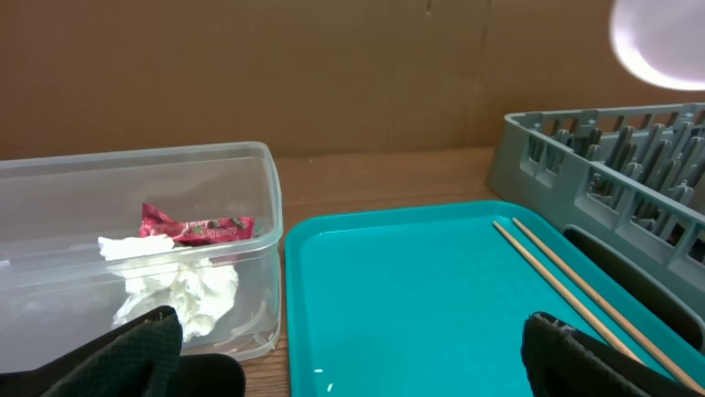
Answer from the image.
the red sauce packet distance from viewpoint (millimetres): 343
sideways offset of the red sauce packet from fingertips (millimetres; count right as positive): -153
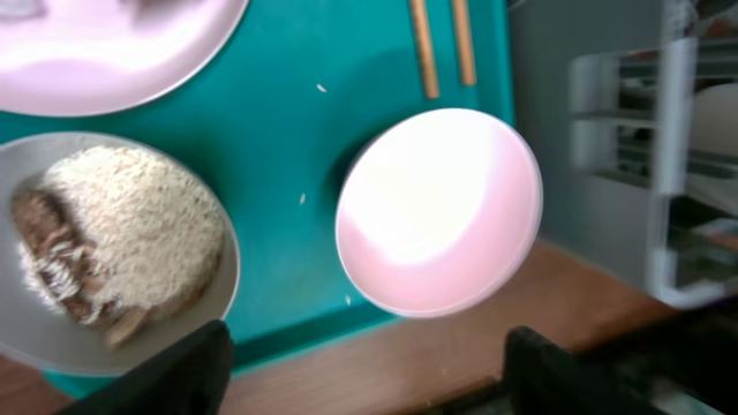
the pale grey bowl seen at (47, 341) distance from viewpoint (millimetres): 180
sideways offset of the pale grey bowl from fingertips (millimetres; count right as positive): -155
